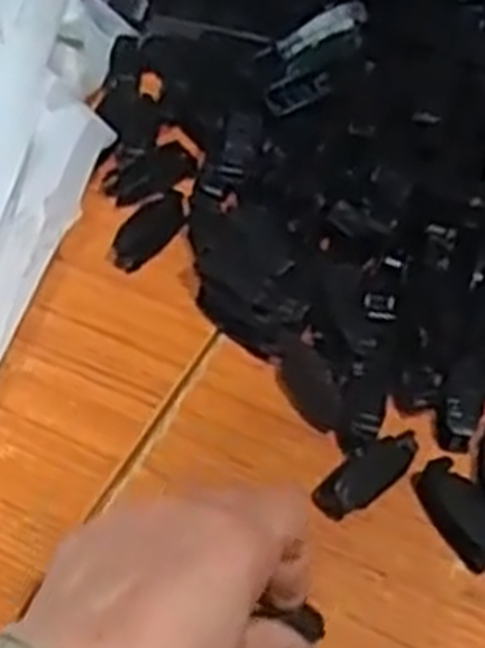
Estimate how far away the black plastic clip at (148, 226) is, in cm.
56.2
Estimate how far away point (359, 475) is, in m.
0.474
